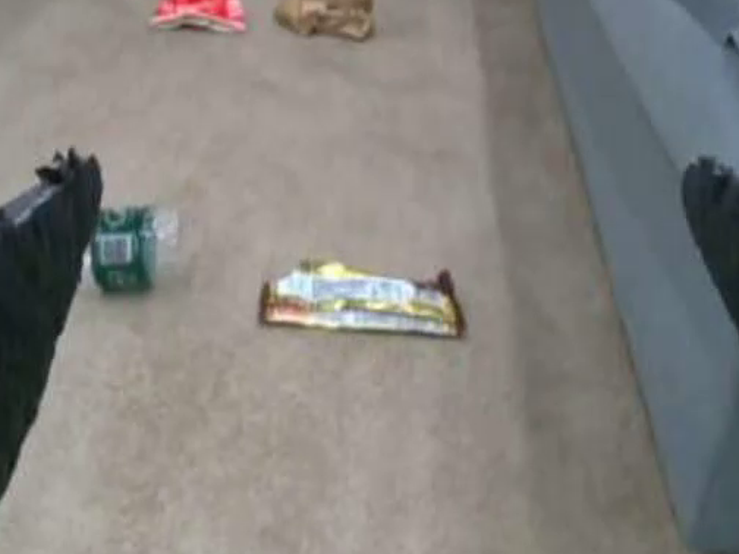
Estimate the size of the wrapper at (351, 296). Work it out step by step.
True size ≈ 21.0 cm
Edge pixels: (262, 291), (458, 304)
Size in pixels = √((458 - 262)² + (304 - 291)²) = 196 px
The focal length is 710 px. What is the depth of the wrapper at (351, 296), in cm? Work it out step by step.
Distance = focal length · true size / size in pixels = 710 · 21.0 / 196 = 76.1 cm
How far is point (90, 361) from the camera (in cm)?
66.5
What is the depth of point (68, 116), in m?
1.01
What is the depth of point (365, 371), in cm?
68.8
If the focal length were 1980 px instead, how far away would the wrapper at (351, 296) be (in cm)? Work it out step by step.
Distance = focal length · true size / size in pixels = 1980 · 21.0 / 196 = 212.1 cm
